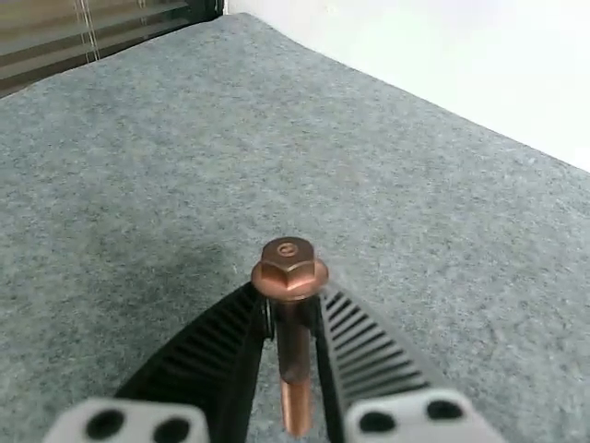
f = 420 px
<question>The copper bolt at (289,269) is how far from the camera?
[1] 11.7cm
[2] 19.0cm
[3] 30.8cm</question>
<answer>[1] 11.7cm</answer>
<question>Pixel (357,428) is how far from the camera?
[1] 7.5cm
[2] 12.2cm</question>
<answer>[1] 7.5cm</answer>
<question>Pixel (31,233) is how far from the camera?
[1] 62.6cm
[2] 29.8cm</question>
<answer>[2] 29.8cm</answer>
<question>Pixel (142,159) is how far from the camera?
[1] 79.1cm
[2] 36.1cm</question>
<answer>[2] 36.1cm</answer>
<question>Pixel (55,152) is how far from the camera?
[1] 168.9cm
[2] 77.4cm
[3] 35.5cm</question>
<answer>[3] 35.5cm</answer>
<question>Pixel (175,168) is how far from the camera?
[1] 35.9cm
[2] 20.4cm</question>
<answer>[1] 35.9cm</answer>
